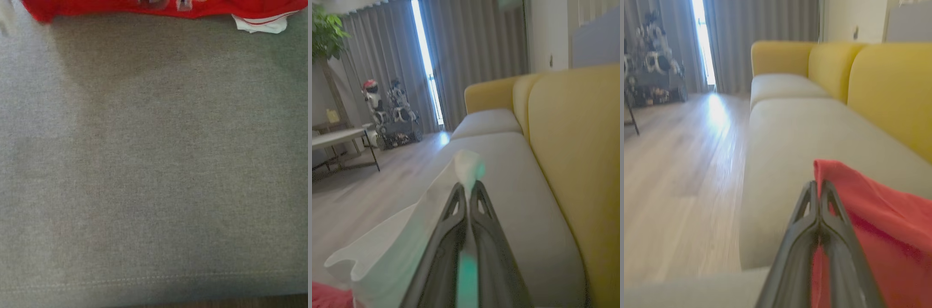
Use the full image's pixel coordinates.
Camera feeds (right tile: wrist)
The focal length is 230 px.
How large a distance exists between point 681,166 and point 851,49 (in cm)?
129.2

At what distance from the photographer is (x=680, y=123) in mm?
2225

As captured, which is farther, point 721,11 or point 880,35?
point 721,11

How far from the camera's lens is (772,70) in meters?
2.644

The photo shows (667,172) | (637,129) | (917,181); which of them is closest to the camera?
(917,181)

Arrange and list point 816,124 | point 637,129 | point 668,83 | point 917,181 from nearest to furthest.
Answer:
point 917,181 → point 816,124 → point 637,129 → point 668,83

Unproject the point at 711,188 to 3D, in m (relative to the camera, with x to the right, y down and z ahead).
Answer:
(-0.338, 0.180, 1.230)

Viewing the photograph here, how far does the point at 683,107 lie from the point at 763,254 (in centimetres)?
262.2

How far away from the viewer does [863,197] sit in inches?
4.56

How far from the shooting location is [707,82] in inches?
138.94

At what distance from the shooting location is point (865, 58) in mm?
1174

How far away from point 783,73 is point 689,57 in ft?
4.884

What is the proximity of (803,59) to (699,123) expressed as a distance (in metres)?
1.296

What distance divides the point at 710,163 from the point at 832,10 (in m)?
2.308

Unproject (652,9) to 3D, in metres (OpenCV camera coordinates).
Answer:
(-1.539, -1.790, 3.100)

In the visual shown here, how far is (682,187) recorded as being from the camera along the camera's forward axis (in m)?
1.250

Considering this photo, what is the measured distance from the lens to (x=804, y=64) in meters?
2.552

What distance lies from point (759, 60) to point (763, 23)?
971 mm

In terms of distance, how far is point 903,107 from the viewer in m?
0.820

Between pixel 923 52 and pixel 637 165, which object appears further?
pixel 637 165

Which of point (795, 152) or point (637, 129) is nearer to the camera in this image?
point (795, 152)

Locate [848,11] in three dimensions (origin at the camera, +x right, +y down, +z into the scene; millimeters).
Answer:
(673, -1372, 2125)

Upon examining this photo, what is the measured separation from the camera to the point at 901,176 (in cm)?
54.4
